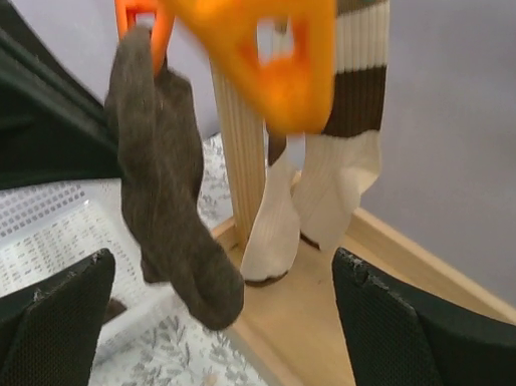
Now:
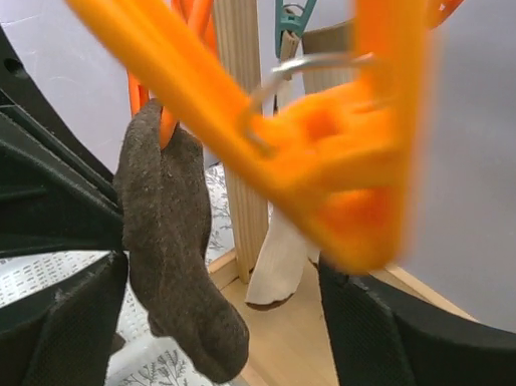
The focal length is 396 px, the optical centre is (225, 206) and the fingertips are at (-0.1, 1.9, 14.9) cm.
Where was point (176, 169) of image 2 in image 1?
[167, 102]
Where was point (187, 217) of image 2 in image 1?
[179, 152]
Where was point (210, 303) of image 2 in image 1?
[204, 245]
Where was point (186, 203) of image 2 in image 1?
[178, 137]
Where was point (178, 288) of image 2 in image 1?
[171, 224]
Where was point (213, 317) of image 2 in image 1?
[207, 260]
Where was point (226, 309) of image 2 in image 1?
[220, 252]
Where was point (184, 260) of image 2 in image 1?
[176, 196]
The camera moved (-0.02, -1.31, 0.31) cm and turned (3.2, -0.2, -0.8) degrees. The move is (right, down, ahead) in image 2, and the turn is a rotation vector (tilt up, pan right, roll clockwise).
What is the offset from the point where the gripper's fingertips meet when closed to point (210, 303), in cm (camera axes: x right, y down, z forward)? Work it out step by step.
Same point in image 1: (204, 245)
Lens distortion: small
With the camera's turn undone = (204, 245) rotated by (-3.2, 0.2, 0.8) degrees = (205, 267)
Disparity in y = 267 - 303 = -36 px
Pixels from centre = 267 - 206 = 61 px
Depth = (focal length * move down - pixels from centre * move ahead) / disparity = (396 * (-1.31) - 61 * 0.31) / (-36) = (-518.76 - 18.91) / (-36) = -537.67 / (-36) = 14.9 cm
Right of the camera = (x - centre x) * depth / focal length = (210 - 225) * 14.9 / 396 = -0.6 cm
Down from the camera = (y - centre y) * depth / focal length = (303 - 206) * 14.9 / 396 = 3.6 cm
From the fingertips = (right, down, depth) - fingertips = (-0.6, 3.6, 14.9) - (-0.1, 1.9, 14.9) = (-0.5, 1.7, 0.0) cm
Between the fingers? maybe
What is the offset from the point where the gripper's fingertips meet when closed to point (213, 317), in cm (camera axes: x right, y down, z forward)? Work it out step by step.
Same point in image 1: (207, 260)
Lens distortion: small
With the camera's turn undone = (207, 260) rotated by (-3.2, 0.2, 0.8) degrees = (207, 282)
Disparity in y = 282 - 317 = -35 px
Pixels from centre = 282 - 206 = 76 px
Depth = (focal length * move down - pixels from centre * move ahead) / disparity = (396 * (-1.31) - 76 * 0.31) / (-35) = (-518.76 - 23.56) / (-35) = -542.32 / (-35) = 15.5 cm
Right of the camera = (x - centre x) * depth / focal length = (213 - 225) * 15.5 / 396 = -0.5 cm
Down from the camera = (y - centre y) * depth / focal length = (317 - 206) * 15.5 / 396 = 4.3 cm
From the fingertips = (right, down, depth) - fingertips = (-0.5, 4.3, 15.5) - (-0.1, 1.9, 14.9) = (-0.4, 2.4, 0.6) cm
Between the fingers? no
